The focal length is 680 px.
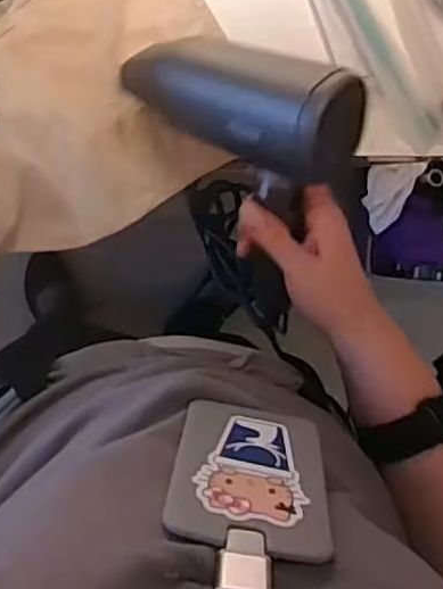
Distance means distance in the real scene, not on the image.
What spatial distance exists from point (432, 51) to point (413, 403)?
1.012 feet

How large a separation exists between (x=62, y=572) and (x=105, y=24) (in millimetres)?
430

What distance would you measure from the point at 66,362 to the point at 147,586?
243mm

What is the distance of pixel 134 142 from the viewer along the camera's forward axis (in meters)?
0.533

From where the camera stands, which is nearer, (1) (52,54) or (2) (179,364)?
(2) (179,364)

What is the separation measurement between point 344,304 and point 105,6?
308 millimetres

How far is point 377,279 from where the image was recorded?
1289 millimetres

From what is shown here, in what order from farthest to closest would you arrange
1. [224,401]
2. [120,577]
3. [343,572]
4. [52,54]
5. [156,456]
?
[52,54] → [224,401] → [156,456] → [343,572] → [120,577]

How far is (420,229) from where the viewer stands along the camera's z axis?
1247mm

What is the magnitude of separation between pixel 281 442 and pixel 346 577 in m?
0.080

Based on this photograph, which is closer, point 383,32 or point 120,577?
point 120,577

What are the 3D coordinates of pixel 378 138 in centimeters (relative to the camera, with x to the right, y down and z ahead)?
(13.5, -13.6, 58.8)

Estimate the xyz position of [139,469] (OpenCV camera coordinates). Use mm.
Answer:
(-37, 77, 313)

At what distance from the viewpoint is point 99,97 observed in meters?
0.541

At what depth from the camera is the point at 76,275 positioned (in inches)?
50.54

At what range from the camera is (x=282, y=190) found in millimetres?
464

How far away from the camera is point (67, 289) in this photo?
1.289 m

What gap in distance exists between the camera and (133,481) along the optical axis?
0.304 m

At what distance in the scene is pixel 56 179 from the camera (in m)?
0.475

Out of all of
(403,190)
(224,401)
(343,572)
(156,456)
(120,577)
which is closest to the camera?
(120,577)

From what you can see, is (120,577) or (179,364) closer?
(120,577)

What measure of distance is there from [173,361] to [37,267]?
0.915m

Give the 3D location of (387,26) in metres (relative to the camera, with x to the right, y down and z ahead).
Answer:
(0.142, -0.229, 0.572)
